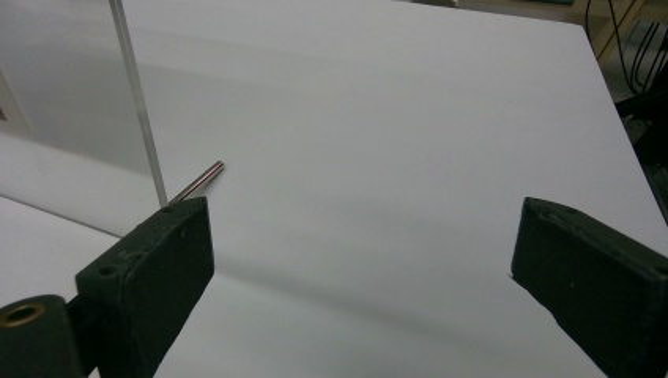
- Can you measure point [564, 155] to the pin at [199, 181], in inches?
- 9.8 inches
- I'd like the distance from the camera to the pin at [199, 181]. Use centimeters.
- 21.3 centimeters
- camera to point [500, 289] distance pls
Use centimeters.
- 16.9 centimeters
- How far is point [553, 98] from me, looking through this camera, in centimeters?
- 28.8 centimeters
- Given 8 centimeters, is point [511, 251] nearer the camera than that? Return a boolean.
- False
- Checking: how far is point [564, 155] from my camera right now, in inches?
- 9.4 inches
